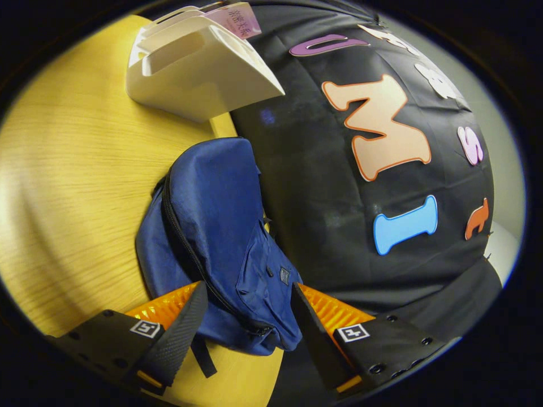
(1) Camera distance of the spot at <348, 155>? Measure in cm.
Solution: Depth: 51.0 centimetres.
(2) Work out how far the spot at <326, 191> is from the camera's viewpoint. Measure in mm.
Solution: Looks like 550 millimetres.
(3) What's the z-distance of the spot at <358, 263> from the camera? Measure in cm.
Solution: That's 57.9 centimetres.
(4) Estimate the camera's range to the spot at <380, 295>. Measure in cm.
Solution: The spot at <380, 295> sits about 60.2 centimetres away.
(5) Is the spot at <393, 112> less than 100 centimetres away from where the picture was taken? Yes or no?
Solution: yes
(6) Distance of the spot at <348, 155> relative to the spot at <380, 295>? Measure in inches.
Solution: Straight line: 26.8 inches.
